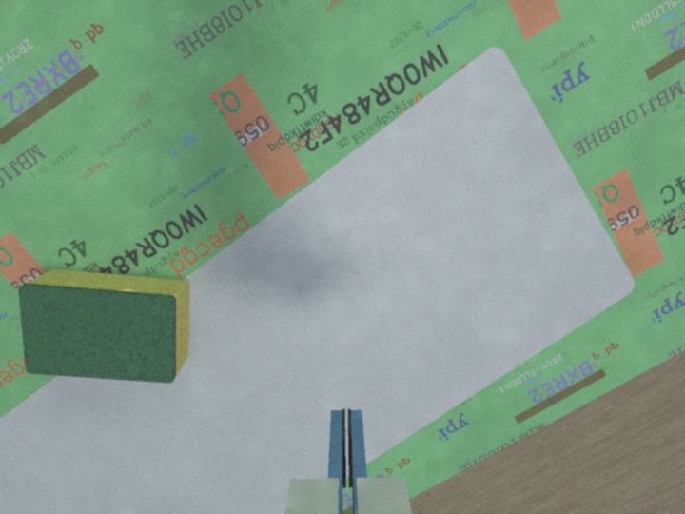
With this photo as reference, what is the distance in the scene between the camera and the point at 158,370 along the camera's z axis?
0.277 metres

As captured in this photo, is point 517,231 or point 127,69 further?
point 517,231

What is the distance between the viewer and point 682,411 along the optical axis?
1.240 meters

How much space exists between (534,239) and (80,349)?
1.014 ft

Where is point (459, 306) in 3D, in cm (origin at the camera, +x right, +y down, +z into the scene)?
(8.5, 3.6, 31.4)

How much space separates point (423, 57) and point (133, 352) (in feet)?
0.852

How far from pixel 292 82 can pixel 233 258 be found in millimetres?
121

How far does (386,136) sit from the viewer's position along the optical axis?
0.919 ft

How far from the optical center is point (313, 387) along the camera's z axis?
1.070 ft

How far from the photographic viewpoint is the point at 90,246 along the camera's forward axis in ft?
0.951

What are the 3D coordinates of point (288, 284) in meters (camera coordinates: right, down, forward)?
(-0.038, 0.019, 0.303)

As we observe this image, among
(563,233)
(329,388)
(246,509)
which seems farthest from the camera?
(246,509)

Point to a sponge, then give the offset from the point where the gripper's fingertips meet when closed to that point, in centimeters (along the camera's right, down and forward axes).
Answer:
[105, 326], offset (-14.9, -2.7, 9.9)

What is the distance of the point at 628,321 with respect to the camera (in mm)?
325

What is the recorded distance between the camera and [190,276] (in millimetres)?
298

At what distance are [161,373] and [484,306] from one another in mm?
227

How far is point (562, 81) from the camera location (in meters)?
0.277

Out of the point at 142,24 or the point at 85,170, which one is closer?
the point at 142,24
